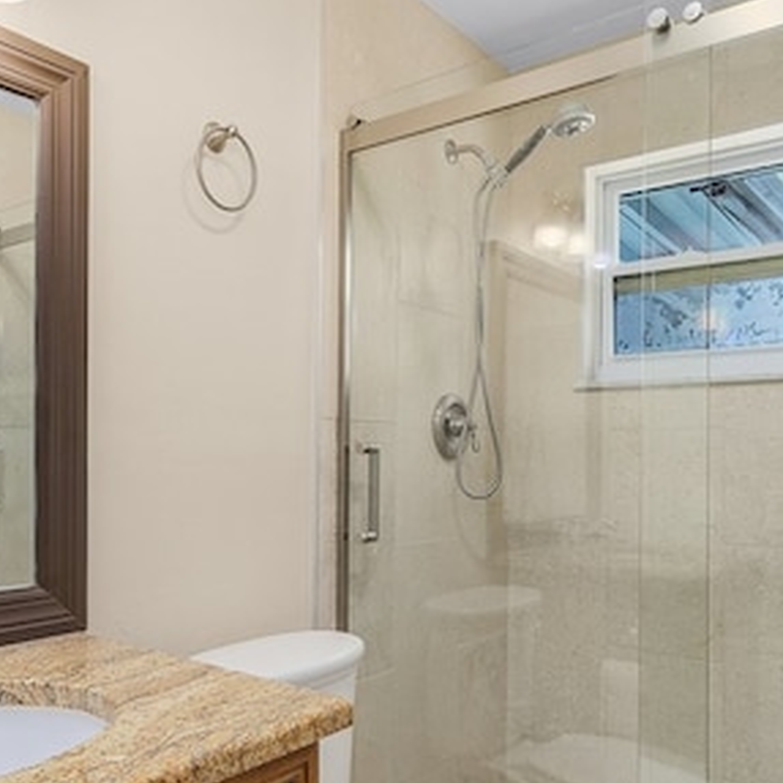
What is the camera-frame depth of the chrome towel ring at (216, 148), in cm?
162.7
